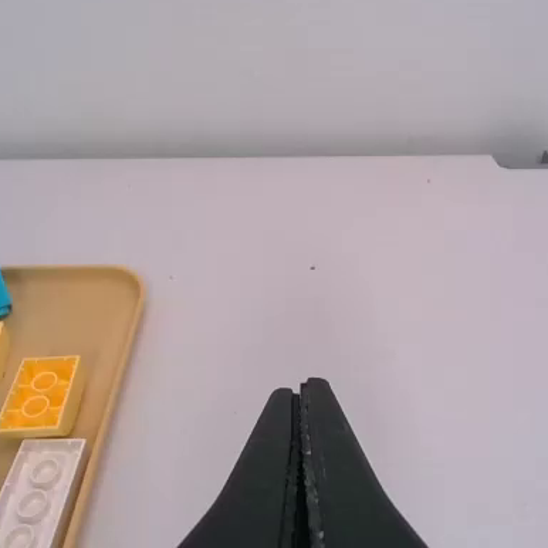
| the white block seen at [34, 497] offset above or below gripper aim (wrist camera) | 158 mm down |
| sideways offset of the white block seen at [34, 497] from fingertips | 122 mm left |
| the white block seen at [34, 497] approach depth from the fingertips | 100 mm |
